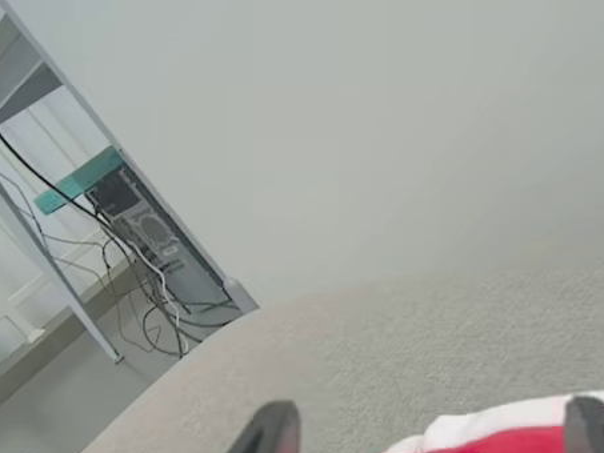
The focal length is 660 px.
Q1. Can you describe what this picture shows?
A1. A tilted view shows a grey textured surface with a red and white item at the bottom edge, a plain pale panel behind it, and a computer with tangled cables at the left.

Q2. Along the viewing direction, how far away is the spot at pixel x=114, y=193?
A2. The depth is 1.52m.

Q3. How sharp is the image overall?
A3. It is rather soft, and the dark gripper tips at the bottom edge are blurry.

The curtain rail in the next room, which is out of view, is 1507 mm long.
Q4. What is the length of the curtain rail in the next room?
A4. 1507 mm

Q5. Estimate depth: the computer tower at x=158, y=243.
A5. Roughly 1.56m.

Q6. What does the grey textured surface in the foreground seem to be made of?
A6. Fabric, by the look of it

